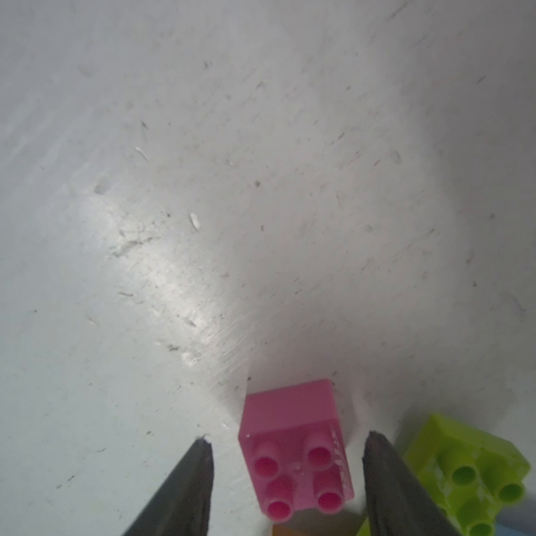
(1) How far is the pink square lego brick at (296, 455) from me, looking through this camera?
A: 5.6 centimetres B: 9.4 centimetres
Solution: B
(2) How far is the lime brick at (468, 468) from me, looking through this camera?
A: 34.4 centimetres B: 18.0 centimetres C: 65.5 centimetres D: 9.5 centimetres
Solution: D
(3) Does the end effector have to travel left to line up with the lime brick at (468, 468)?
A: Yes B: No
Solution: B
